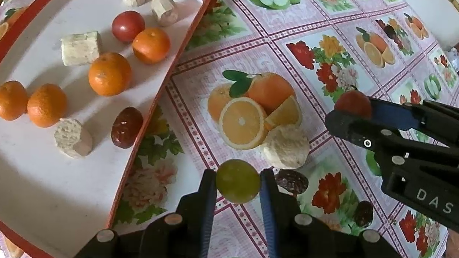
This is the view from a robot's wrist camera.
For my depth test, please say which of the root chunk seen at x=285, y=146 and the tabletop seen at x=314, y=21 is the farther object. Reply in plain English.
the tabletop
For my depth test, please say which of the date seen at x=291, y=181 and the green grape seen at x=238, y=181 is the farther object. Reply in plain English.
the date
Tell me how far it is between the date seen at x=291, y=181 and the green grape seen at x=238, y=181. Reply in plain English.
Roughly 7.6 cm.
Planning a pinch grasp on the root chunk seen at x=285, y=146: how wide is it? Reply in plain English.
Somewhere near 3.7 cm.
